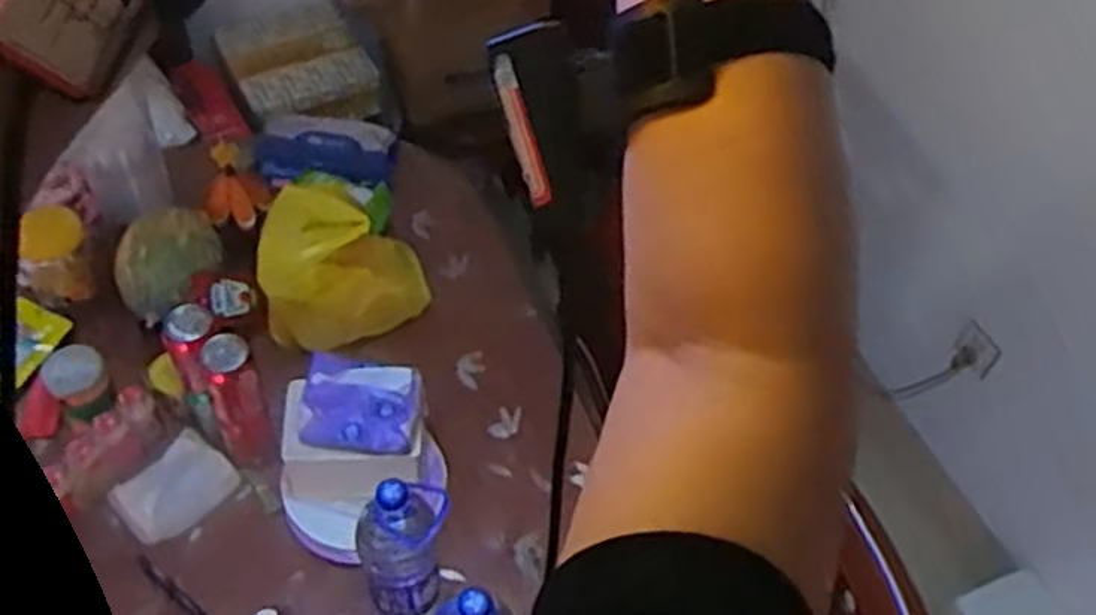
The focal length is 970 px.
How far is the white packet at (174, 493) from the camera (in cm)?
121.9
